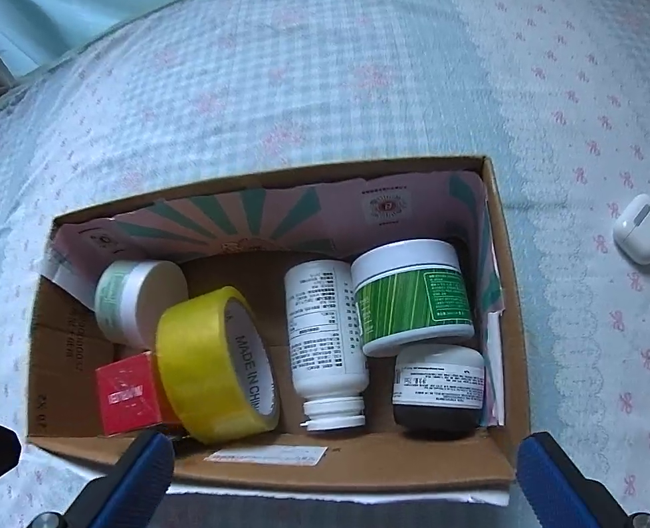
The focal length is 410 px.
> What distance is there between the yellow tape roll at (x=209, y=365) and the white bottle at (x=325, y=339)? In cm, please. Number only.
7
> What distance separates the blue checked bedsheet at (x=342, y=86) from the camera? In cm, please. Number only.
37
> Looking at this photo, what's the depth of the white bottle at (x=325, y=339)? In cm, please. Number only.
24
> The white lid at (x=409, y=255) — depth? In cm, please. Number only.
23
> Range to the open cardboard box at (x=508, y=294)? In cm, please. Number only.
18
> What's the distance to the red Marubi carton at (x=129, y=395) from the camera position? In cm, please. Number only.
20
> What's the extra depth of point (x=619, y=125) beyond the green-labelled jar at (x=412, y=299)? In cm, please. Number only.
7
